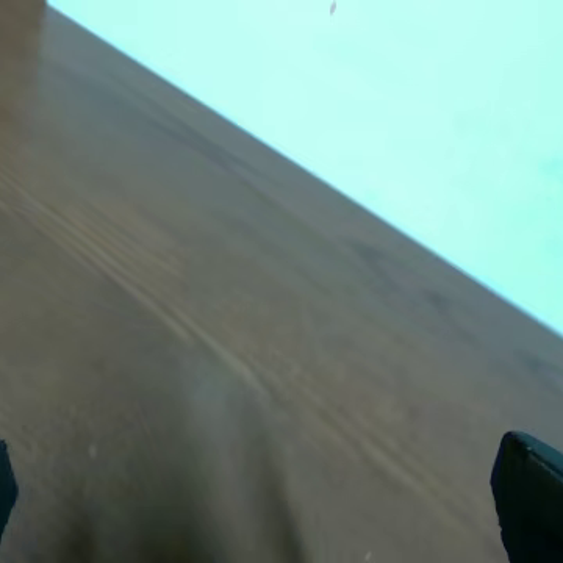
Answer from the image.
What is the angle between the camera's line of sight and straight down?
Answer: 56 degrees
